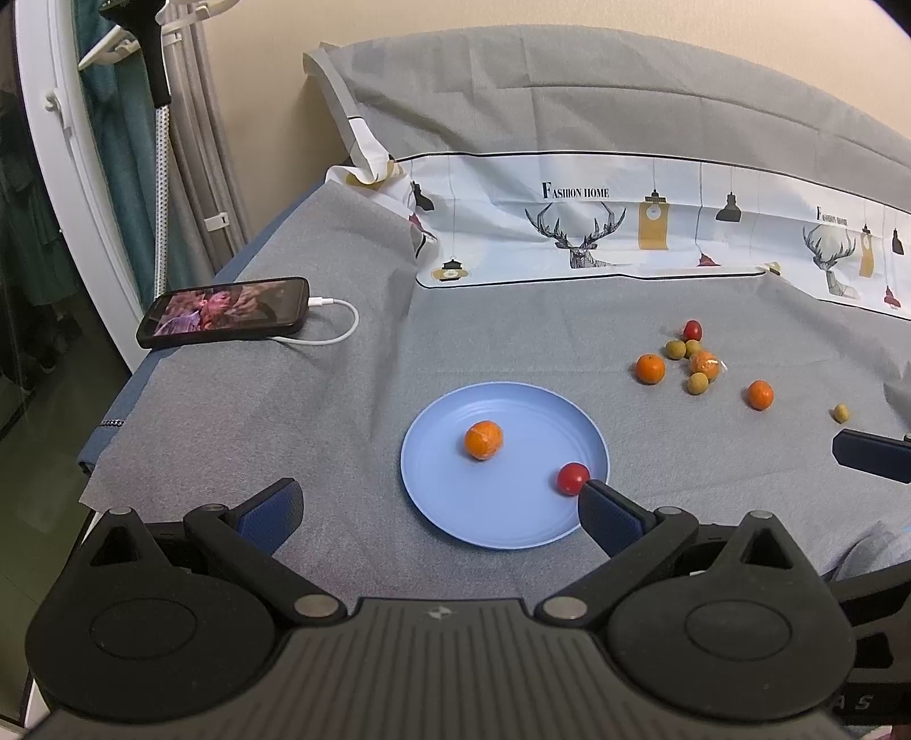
**Question:** Would the small fruit at (485, 438) make it through a 7.8 centimeters-wide passage? Return JSON.
**Answer:** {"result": true}

**Question:** Estimate the true distance between the tiny yellow fruit at (697, 383) and the light blue plate at (504, 502). (in cm) Return JSON.
**Answer:** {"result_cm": 29.0}

**Question:** What distance separates the tiny yellow fruit at (697, 383) from the camera? (in cm) Return JSON.
**Answer:** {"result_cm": 45.6}

**Question:** Report the depth value at the phone at (254, 309). (in cm) Return JSON.
**Answer:** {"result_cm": 33.7}

